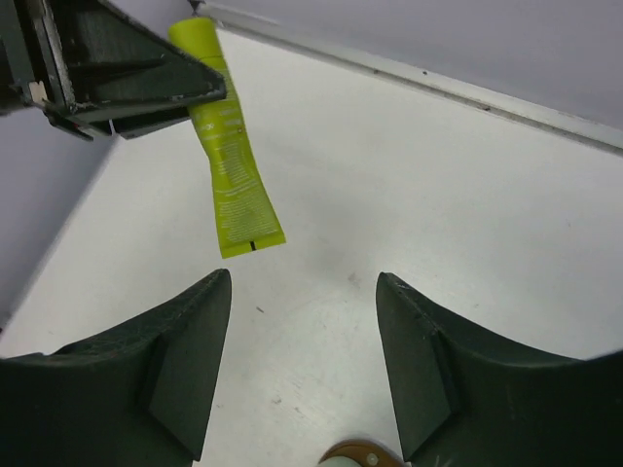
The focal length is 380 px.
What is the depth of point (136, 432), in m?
0.069
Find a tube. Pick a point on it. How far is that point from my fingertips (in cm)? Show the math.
Where the fingertips would meet: pixel (301, 280), depth ≈ 14.9 cm
Tube: pixel (229, 165), depth ≈ 24.1 cm
Forward = object depth − fingertip depth = 24.1 − 14.9 = 9.2 cm
Right of the fingertips ≈ -4.8 cm
Down from the fingertips ≈ -6.0 cm
Total distance = √(forward² + right² + down²) = √(9.2² + (-4.8)² + (-6.0)²) = 12.0 cm
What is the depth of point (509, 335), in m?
0.403
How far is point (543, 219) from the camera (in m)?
0.420
